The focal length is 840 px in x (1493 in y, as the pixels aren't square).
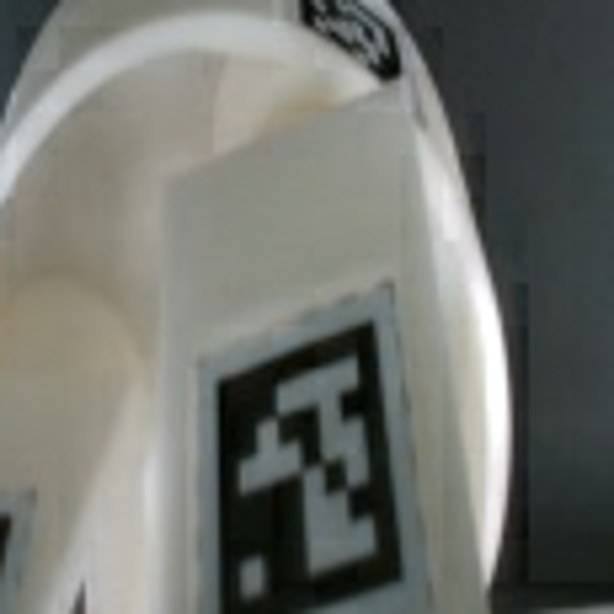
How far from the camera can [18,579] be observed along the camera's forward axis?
130 mm

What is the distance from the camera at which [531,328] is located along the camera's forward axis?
0.181 m

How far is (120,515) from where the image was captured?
153mm

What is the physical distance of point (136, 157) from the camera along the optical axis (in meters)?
0.163

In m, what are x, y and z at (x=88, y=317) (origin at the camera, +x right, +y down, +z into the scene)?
(-0.044, 0.001, 0.170)

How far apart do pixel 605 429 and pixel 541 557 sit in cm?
2.3

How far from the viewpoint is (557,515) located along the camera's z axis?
19.6 centimetres

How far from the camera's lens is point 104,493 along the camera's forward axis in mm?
146

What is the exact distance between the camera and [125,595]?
6.11 inches

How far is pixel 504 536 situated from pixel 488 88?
64mm

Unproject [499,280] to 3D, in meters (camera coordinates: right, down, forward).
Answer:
(0.040, -0.003, 0.177)

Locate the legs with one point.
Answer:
(307, 435)

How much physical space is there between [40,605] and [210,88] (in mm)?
62

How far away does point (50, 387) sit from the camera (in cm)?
15.5
